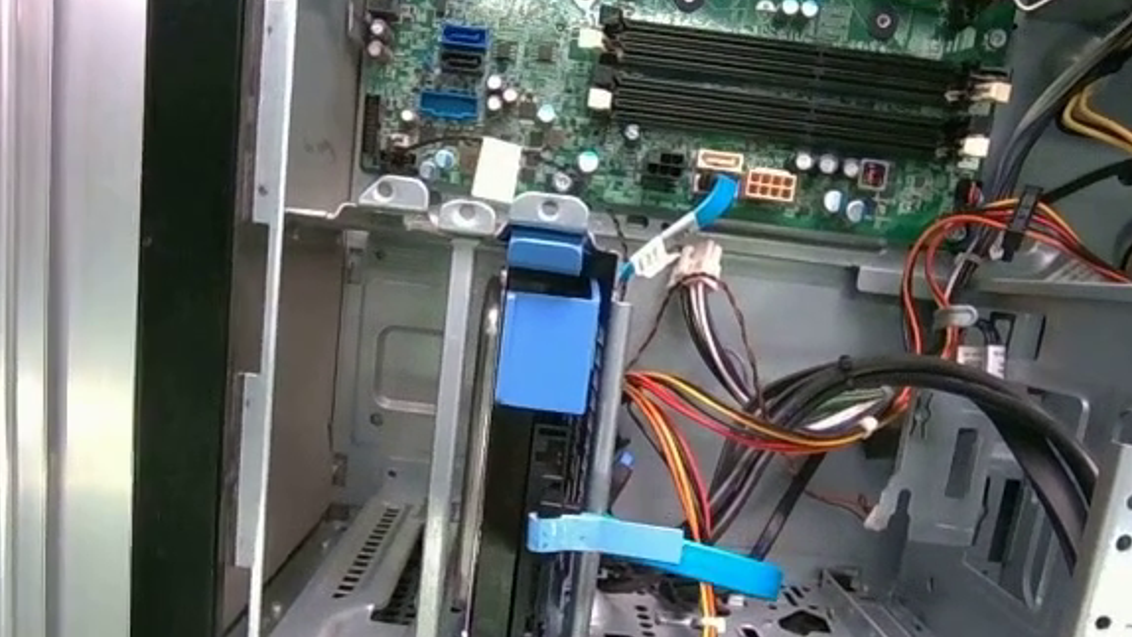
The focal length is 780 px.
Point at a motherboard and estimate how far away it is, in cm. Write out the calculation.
Position in the image: (643, 58)
Edge pixels: (364, 25), (1006, 90)
Apparent size = sqrt((1006 - 364)^2 + (90 - 25)^2) = 645 px
True size ≈ 23.9 cm
Distance = focal length * true size / apparent size = 780 * 23.9 / 645 = 28.9 cm
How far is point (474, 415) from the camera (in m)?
0.189
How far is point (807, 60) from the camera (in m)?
0.297
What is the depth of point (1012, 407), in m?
0.238
